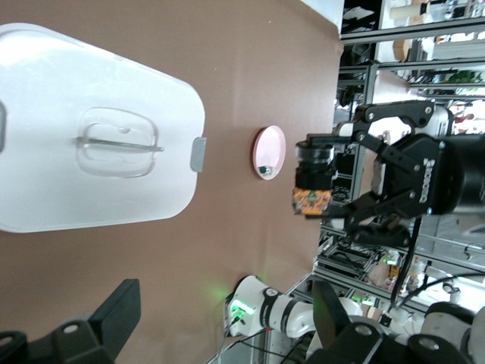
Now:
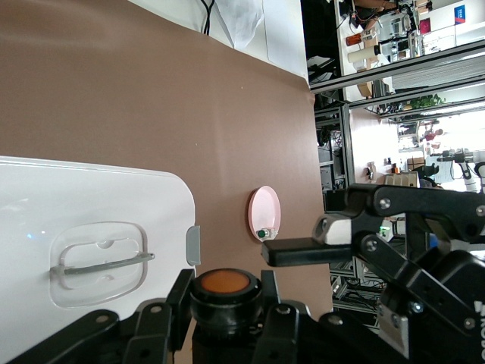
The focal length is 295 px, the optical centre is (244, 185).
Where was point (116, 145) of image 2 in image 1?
[140, 52]
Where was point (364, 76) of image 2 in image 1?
[402, 33]
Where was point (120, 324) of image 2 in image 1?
on the gripper
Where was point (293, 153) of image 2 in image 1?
[309, 101]
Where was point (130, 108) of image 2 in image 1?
[158, 18]
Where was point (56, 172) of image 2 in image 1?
[88, 54]
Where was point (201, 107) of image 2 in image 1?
[226, 33]
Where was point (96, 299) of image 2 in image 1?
[111, 174]
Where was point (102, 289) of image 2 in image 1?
[116, 167]
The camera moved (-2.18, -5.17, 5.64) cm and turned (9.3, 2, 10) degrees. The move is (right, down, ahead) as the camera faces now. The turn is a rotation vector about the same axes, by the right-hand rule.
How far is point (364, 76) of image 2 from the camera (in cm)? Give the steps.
Same point in image 1: (402, 33)
Lens distortion: small
With the camera's turn undone = (402, 33) rotated by (-9.3, -2, -10) degrees = (356, 70)
Shift in x = 356 - 364 = -8 px, too small to triangulate
Depth ≈ 123.8 cm
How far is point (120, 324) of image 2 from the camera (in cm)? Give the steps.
Same point in image 1: it moves with the camera, so can't triangulate
Depth ≈ 11.4 cm
